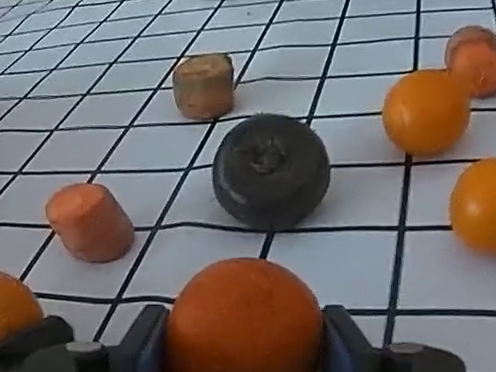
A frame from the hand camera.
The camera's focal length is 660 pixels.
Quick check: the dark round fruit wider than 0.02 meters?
Yes.
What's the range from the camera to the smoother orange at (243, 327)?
Approx. 0.117 meters.
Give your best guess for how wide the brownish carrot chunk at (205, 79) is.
Approx. 0.029 meters.
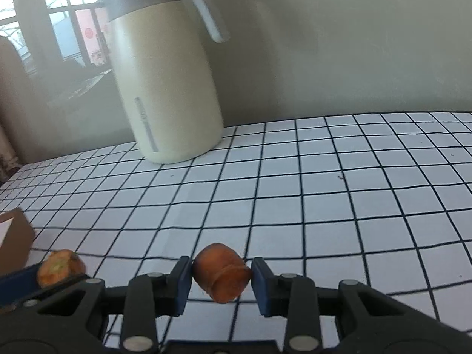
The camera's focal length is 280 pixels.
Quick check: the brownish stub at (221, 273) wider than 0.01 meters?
Yes.
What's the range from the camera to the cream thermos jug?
Approx. 0.310 meters.
